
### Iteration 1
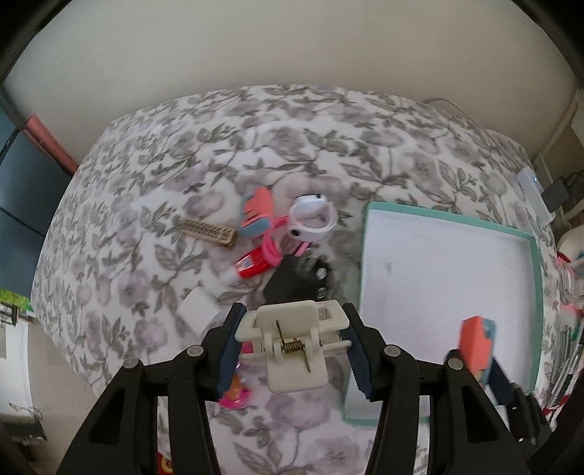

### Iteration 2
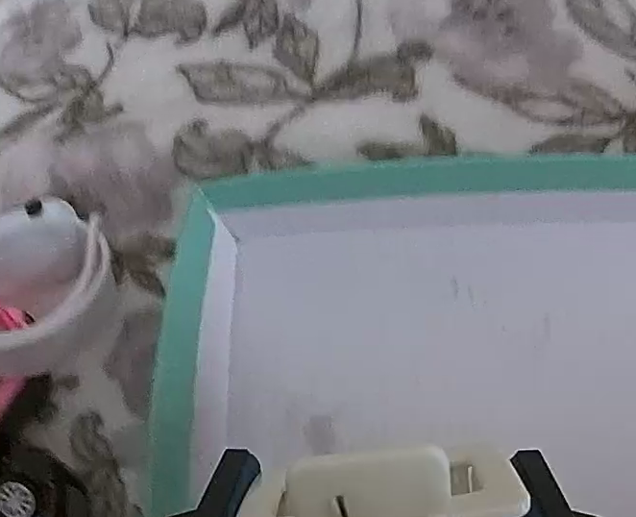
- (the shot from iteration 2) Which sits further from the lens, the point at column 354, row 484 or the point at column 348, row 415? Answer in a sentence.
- The point at column 348, row 415, it's more distant.
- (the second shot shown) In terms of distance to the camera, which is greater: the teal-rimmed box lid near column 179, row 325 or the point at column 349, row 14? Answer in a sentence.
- The point at column 349, row 14 is the farther one.
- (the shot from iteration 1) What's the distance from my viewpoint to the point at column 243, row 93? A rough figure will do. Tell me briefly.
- Somewhere near 40 centimeters.
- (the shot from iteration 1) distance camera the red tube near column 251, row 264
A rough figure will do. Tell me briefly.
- 24 centimeters.
